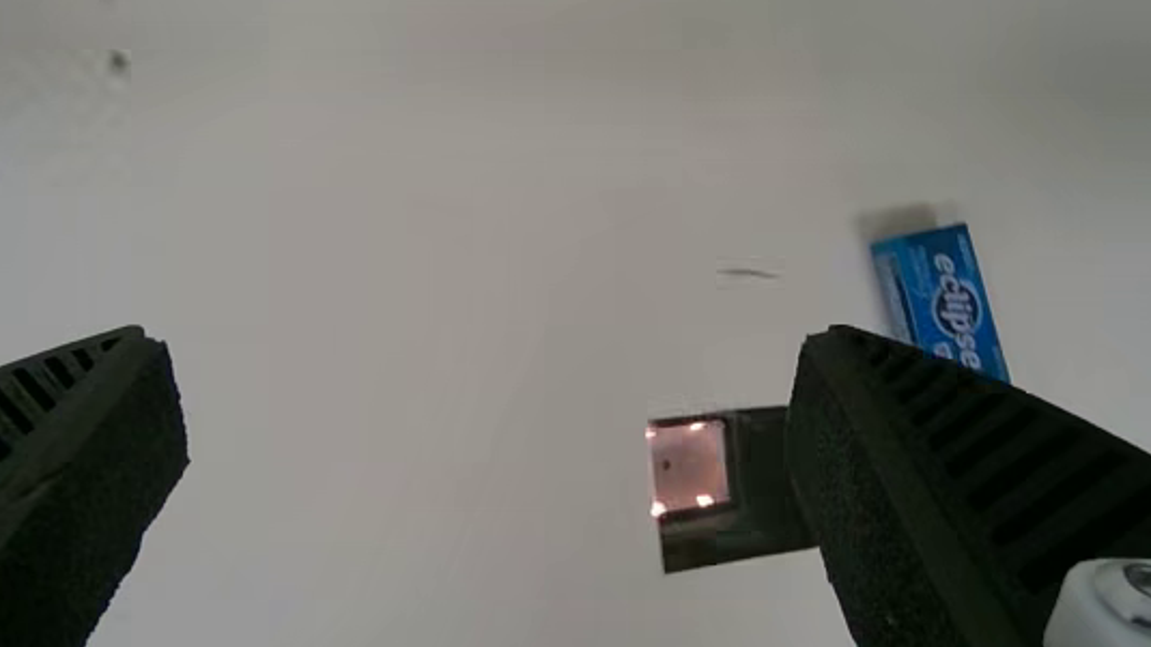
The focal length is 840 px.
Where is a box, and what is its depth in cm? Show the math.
Pixel: (945, 297)
Endpoints: (890, 323), (985, 297)
Apparent size = √((985 - 890)² + (323 - 297)²) = 98 px
Actual size ≈ 3.9 cm
Depth = focal length · actual size / apparent size = 840 · 3.9 / 98 = 33.4 cm
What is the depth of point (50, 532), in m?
0.08
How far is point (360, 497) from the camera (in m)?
0.30
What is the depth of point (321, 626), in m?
0.29
